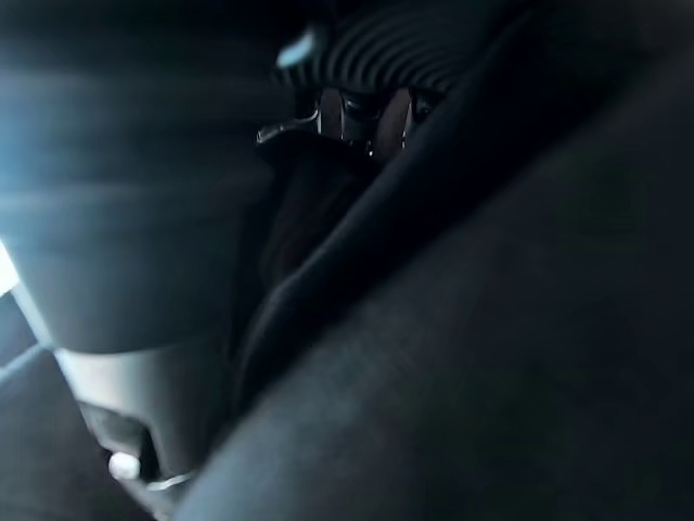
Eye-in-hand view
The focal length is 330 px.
The picture puts the spot at <540, 278> at a depth of 7.1 cm.
The picture puts the spot at <213, 369> at a depth of 8.4 cm.
The picture puts the spot at <499, 461> at a depth of 6.0 cm.
The picture puts the spot at <255, 406> at a depth of 8.4 cm.
The picture puts the spot at <149, 364> at a depth of 7.6 cm.
The picture puts the spot at <354, 465> at a depth of 6.7 cm.
The camera is separated from the spot at <598, 345> by 6.2 cm.
